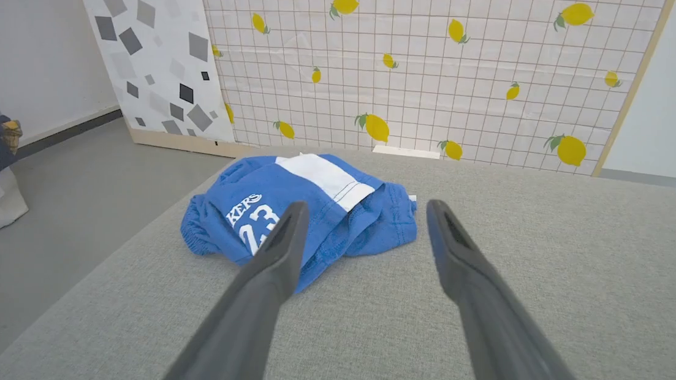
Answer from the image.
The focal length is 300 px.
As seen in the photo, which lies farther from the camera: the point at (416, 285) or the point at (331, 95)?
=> The point at (331, 95)
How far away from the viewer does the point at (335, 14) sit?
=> Approximately 832 millimetres
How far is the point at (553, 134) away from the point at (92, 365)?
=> Approximately 1037 millimetres
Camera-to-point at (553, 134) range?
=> Approximately 812 millimetres
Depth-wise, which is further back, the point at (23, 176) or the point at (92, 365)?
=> The point at (23, 176)
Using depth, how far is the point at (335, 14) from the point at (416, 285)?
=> Approximately 820 millimetres
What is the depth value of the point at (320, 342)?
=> Approximately 222 millimetres
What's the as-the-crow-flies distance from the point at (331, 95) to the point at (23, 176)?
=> Approximately 1327 millimetres
